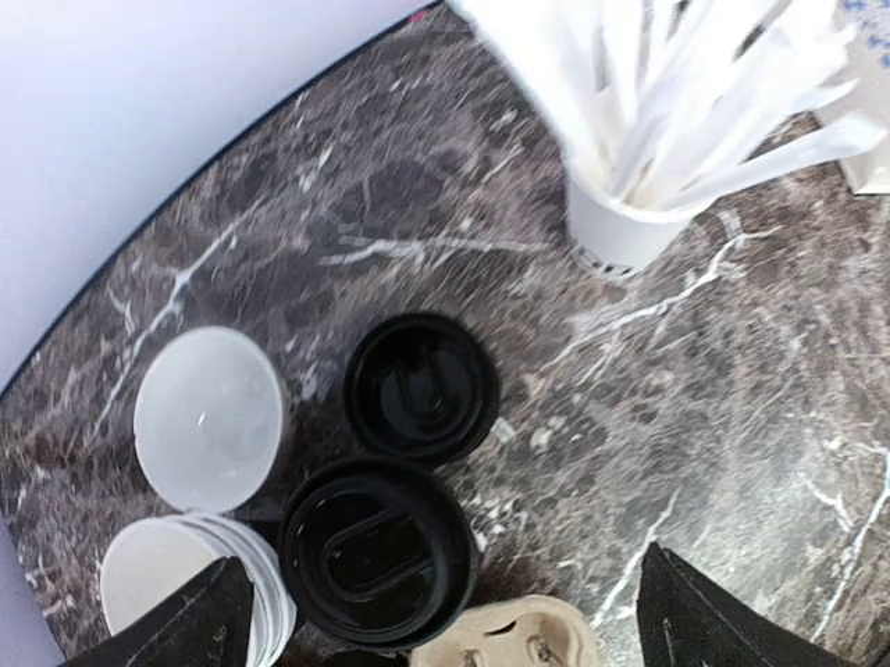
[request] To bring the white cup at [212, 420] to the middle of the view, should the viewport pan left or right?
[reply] left
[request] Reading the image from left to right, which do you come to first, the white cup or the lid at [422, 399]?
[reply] the white cup
